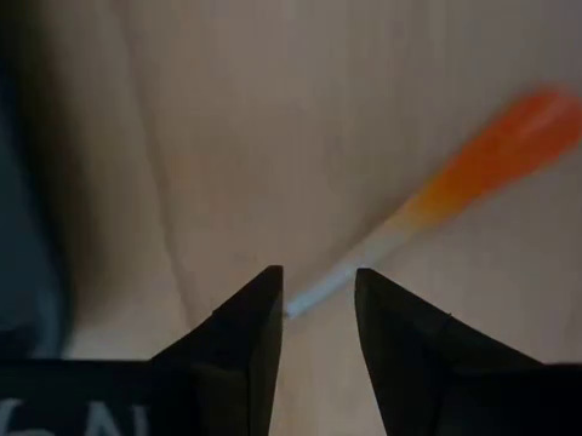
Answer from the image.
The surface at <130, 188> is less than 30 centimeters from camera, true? Yep.
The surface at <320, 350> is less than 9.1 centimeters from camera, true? Nope.
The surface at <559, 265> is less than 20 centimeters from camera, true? Yep.
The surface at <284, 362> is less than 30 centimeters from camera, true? Yep.
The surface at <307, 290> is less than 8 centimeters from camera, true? Nope.
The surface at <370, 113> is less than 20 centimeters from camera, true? Yep.
